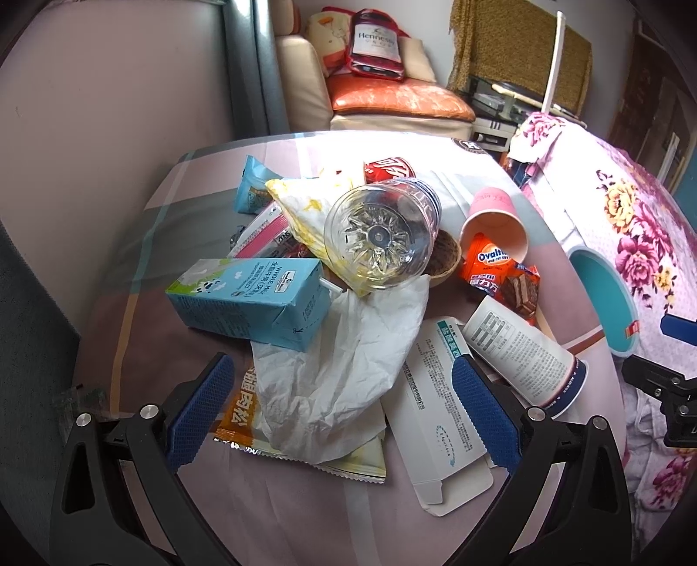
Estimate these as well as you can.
The segment joining the blue milk carton located at (248, 296) and the orange Ovaltine wrapper located at (500, 270) has a length of 19.6 cm.
A straight line from the orange snack wrapper located at (239, 418) to pixel (307, 240) would be 13.4 cm long.
Between the orange snack wrapper located at (239, 418) and pixel (447, 192), the lens is nearest to the orange snack wrapper located at (239, 418).
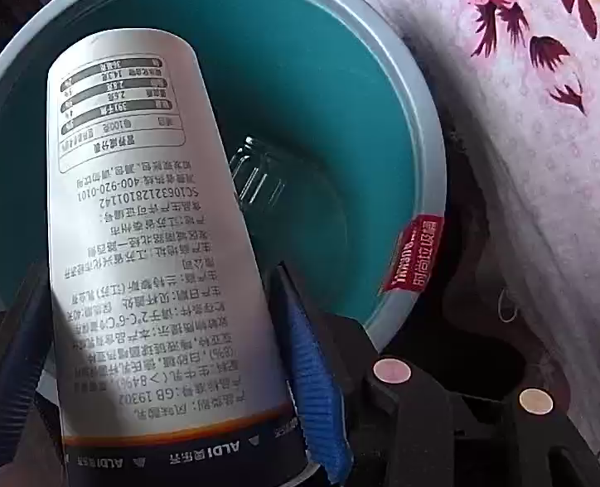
The segment joining the white paper cup located at (148, 244) and pixel (165, 282) has a length of 0.8 cm.
A straight line from pixel (181, 354) to pixel (300, 65) would be 23.3 cm long.
Between the white paper cup located at (148, 244) and pixel (300, 65), the lens is nearest to the white paper cup located at (148, 244).
